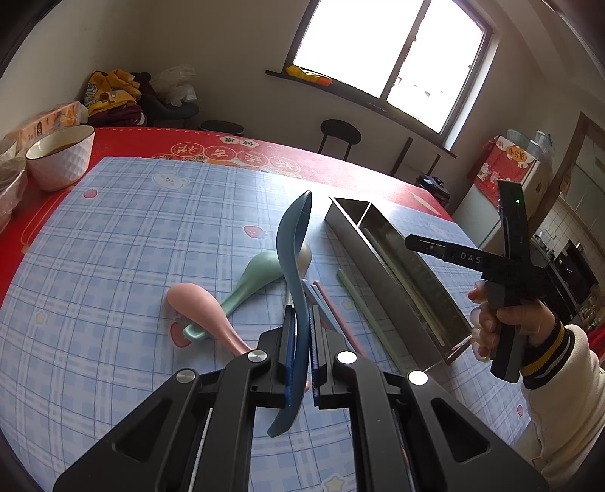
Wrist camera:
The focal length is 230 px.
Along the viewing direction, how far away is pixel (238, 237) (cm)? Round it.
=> It's 28 cm away.
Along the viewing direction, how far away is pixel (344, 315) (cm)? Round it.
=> It's 24 cm away.
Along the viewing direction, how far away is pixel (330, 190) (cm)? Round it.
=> It's 47 cm away.
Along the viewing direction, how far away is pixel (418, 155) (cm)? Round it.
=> It's 147 cm away.
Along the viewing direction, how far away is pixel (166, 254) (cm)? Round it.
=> It's 22 cm away.
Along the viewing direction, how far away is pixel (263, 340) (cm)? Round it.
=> It's 9 cm away.
